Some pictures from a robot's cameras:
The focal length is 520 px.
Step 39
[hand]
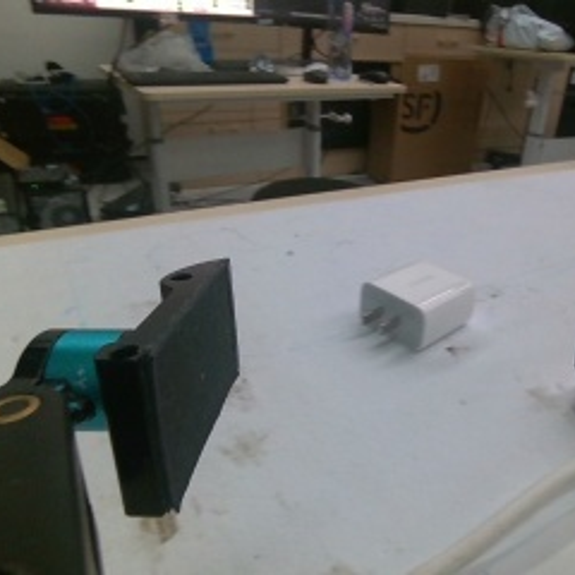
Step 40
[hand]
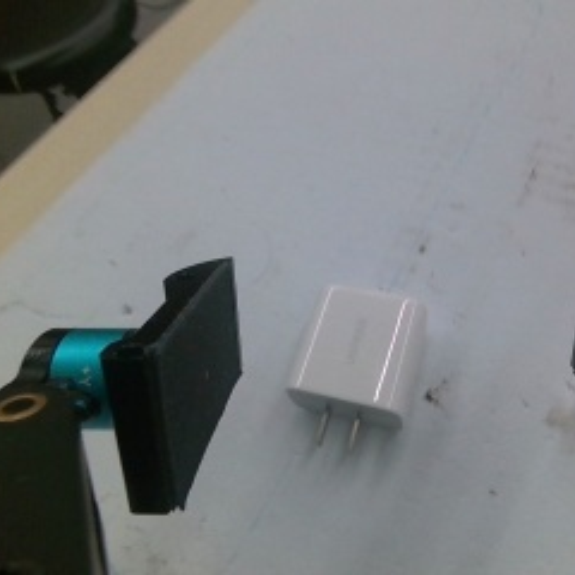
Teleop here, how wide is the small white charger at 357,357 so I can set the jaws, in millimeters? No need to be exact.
45
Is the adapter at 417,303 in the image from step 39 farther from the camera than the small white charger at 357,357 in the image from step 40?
yes
